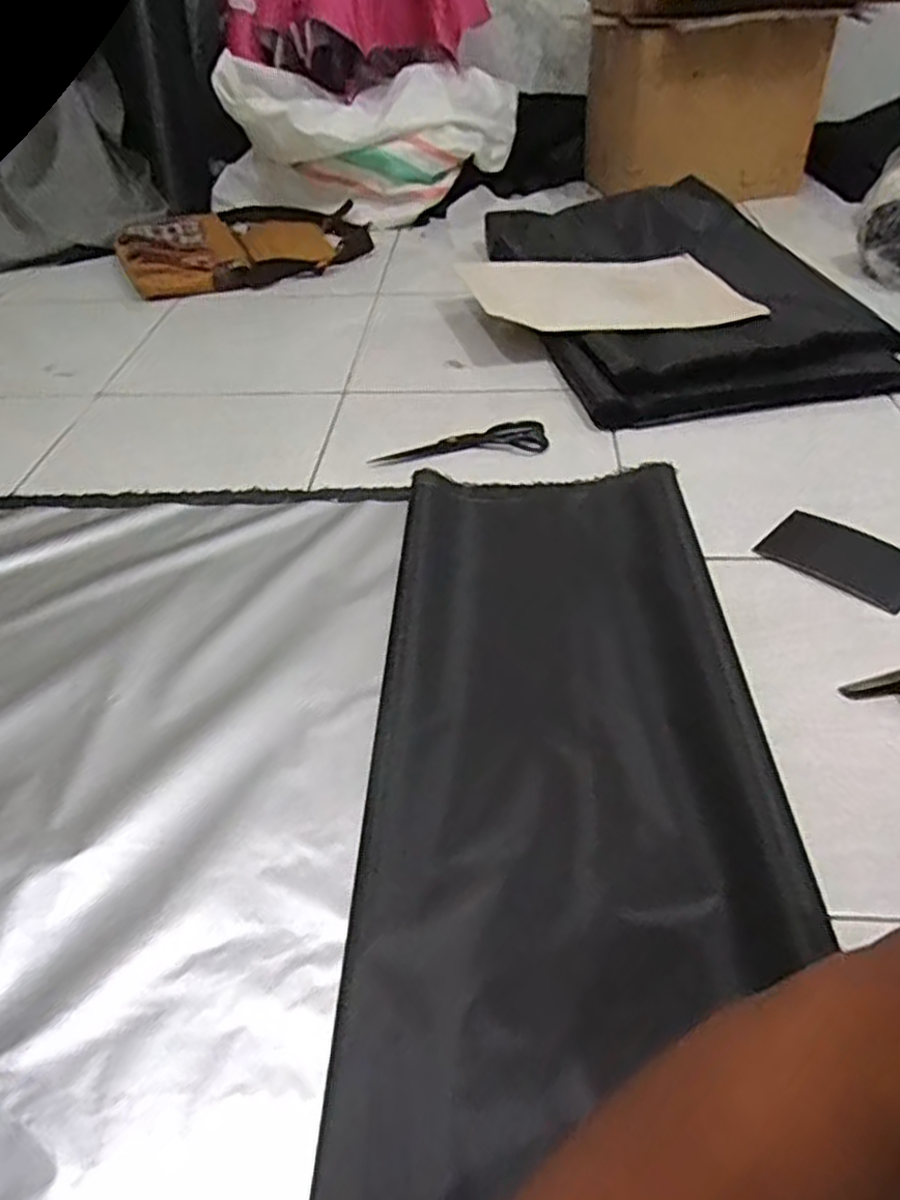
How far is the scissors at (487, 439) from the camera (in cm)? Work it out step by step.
Opposite edges: (373, 459), (549, 446)
True size across the line of sight ≈ 24.1 cm
Size in the image = √((549 − 373)² + (459 − 446)²) = 176 px
Focal length ≈ 740 px
Distance from the camera = focal length × true size ÷ size in the image = 740 × 24.1 ÷ 176 = 101.3 cm
